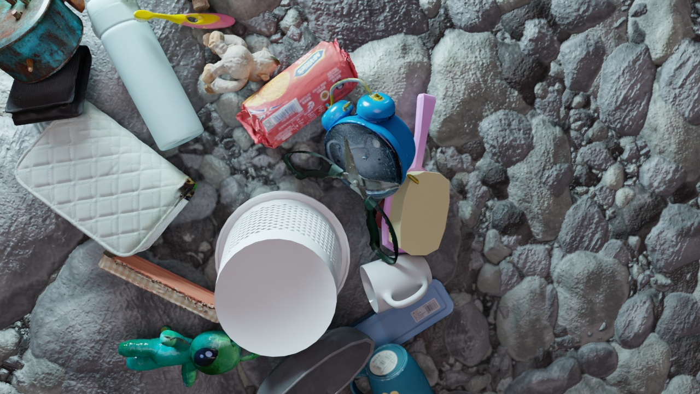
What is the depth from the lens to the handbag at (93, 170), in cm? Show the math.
Edges: (41, 132), (166, 227)
Actual size across the view: about 21.1 cm
Size in pixels = sqrt((166 - 41)^2 + (227 - 132)^2) = 157 px
Focal length: about 500 px
Distance from the camera = focal length * actual size / size in pixels = 500 * 21.1 / 157 = 67.2 cm
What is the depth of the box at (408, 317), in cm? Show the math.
Edges: (369, 336), (448, 294)
Actual size across the view: about 13.6 cm
Size in pixels = sqrt((448 - 369)^2 + (336 - 294)^2) = 89 px
Distance from the camera = focal length * actual size / size in pixels = 500 * 13.6 / 89 = 76.4 cm
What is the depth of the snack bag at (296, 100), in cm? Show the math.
Edges: (247, 132), (349, 55)
Actual size across the view: about 17.4 cm
Size in pixels = sqrt((349 - 247)^2 + (132 - 55)^2) = 128 px
Distance from the camera = focal length * actual size / size in pixels = 500 * 17.4 / 128 = 68.0 cm
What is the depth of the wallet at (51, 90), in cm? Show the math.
Edges: (6, 111), (90, 67)
Actual size across the view: about 12.3 cm
Size in pixels = sqrt((90 - 6)^2 + (111 - 67)^2) = 95 px
Distance from the camera = focal length * actual size / size in pixels = 500 * 12.3 / 95 = 64.7 cm
